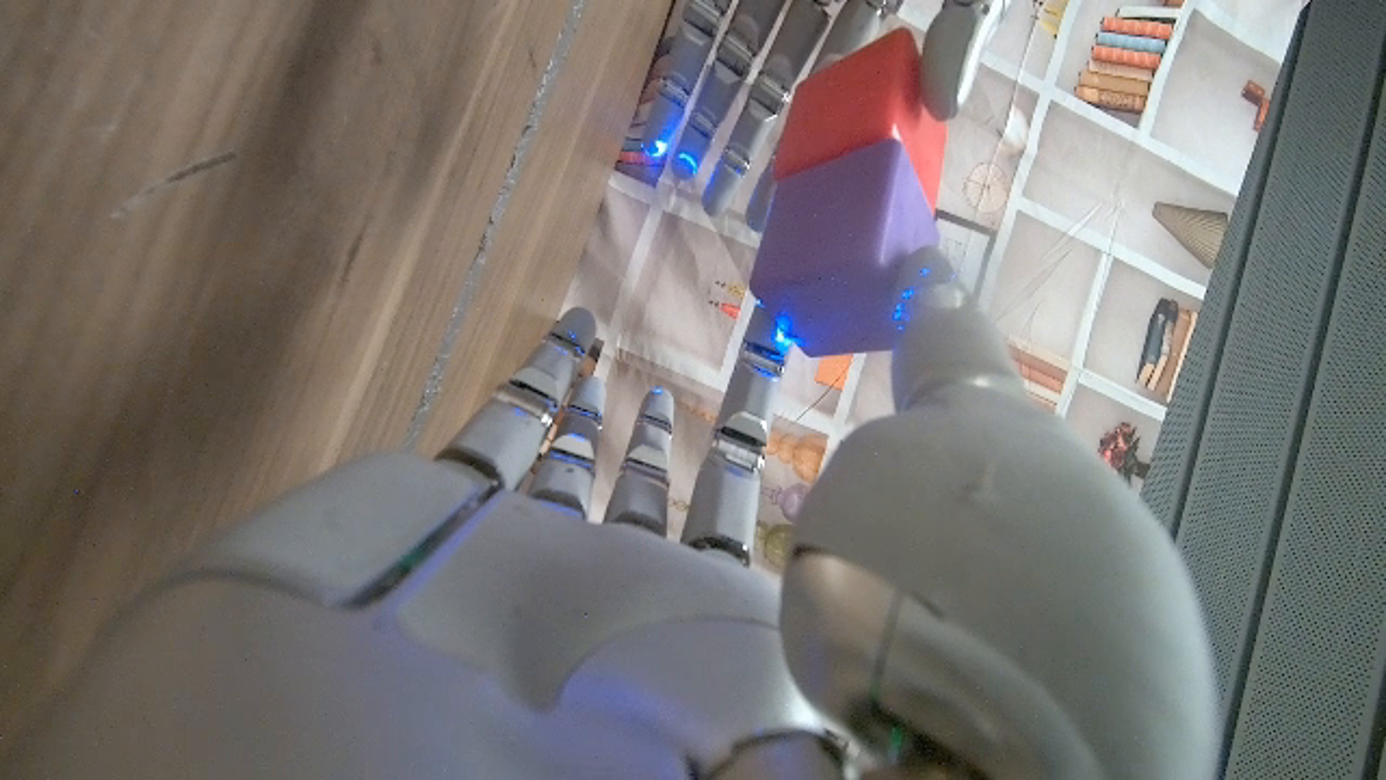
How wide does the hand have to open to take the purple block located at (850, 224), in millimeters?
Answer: About 51mm
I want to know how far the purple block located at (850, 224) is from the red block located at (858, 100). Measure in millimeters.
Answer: About 39mm
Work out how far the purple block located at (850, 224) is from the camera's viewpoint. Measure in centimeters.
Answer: About 12.2cm
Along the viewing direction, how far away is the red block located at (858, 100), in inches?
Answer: About 5.3in
